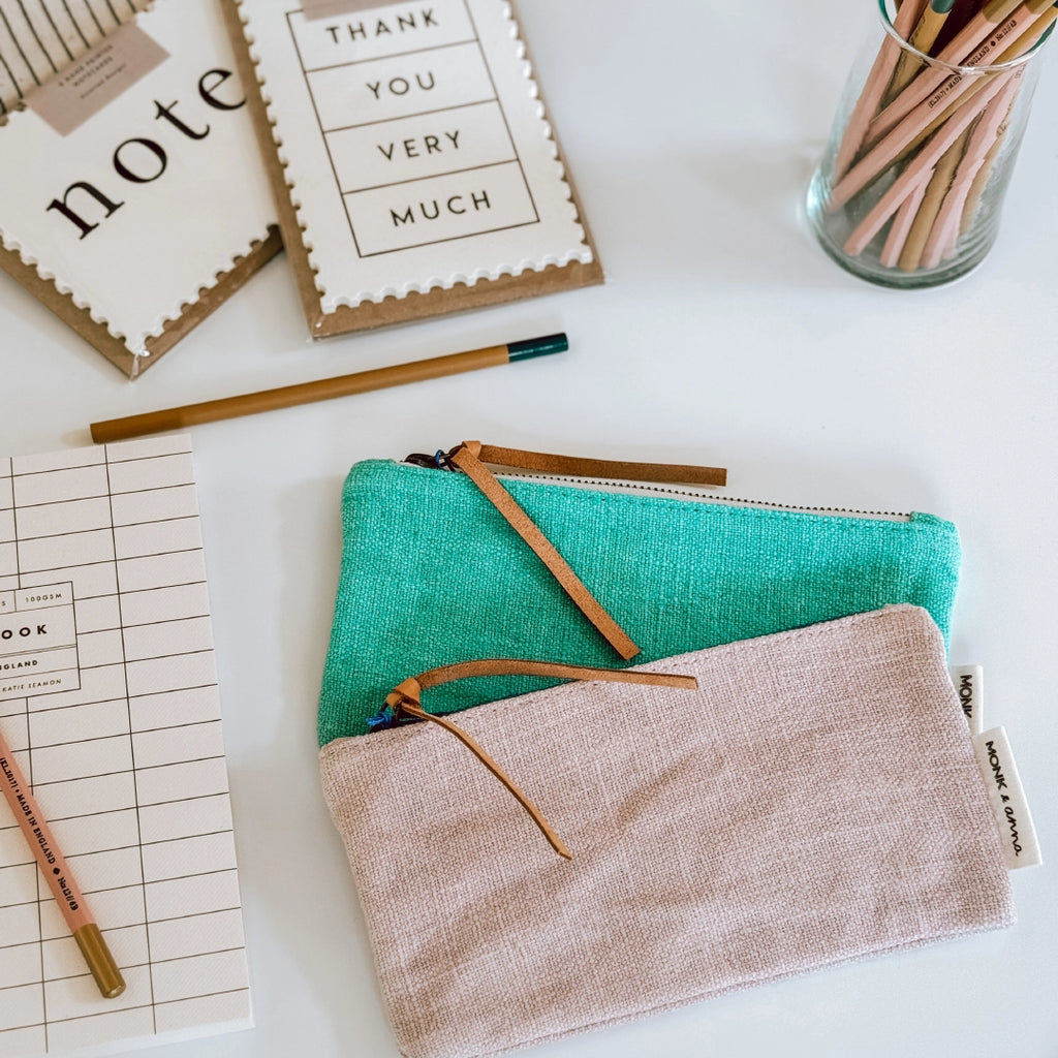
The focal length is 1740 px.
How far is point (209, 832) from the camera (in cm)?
59.2
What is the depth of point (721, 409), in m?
0.663
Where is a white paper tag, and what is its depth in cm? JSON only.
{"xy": [1007, 799], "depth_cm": 59.7}
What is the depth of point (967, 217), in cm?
64.8
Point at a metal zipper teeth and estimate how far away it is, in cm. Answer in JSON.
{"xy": [692, 496], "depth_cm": 62.5}
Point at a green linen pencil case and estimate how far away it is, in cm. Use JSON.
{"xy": [615, 554], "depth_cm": 62.1}
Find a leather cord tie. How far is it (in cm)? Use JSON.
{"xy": [511, 666], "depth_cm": 59.1}
